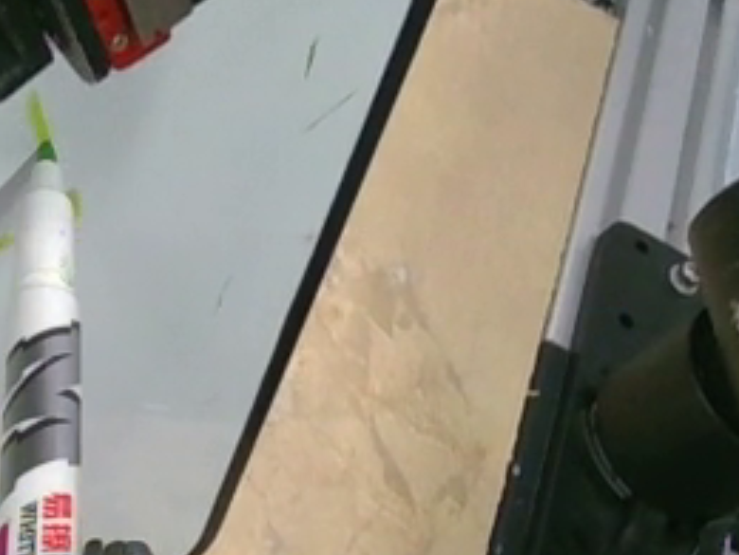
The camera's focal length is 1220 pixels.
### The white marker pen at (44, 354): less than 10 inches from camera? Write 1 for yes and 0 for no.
1

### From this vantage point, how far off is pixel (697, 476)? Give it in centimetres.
42.8

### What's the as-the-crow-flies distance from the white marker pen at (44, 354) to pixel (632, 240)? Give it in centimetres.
40.6

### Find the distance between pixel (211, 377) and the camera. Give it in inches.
10.4

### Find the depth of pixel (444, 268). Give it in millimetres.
486

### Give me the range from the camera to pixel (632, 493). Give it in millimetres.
446

